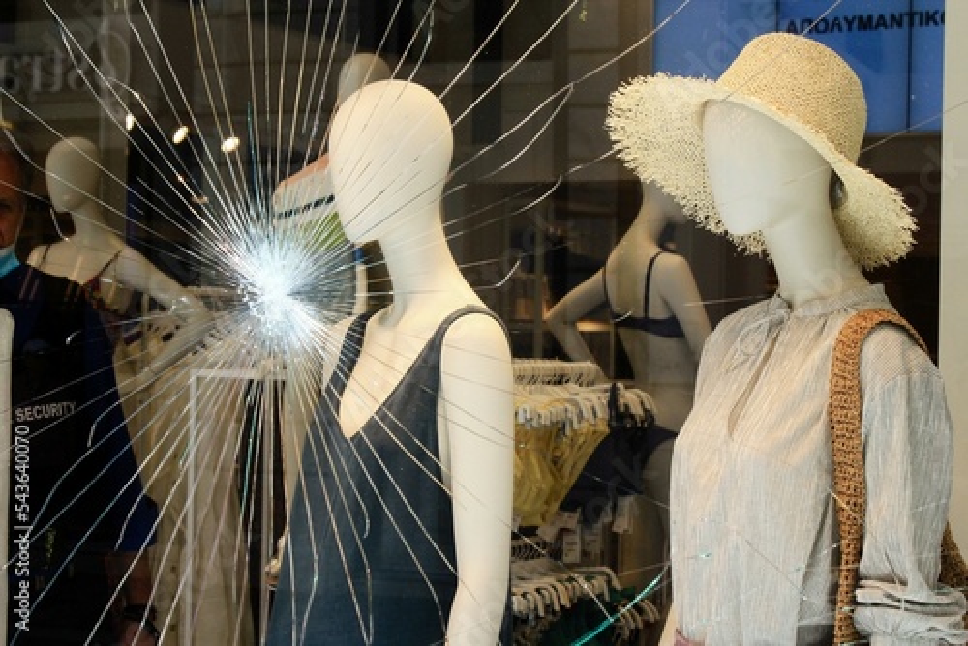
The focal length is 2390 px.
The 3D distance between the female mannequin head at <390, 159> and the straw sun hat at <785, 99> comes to 1.9 feet.
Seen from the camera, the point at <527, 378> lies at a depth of 10.8 feet.
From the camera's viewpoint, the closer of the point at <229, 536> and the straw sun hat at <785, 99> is the straw sun hat at <785, 99>.
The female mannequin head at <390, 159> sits 10.8 feet from the camera.
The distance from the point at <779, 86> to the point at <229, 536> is 3.7 feet.
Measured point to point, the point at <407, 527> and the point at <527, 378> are 0.9 feet apart.
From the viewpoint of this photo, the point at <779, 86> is 9.9 feet away.
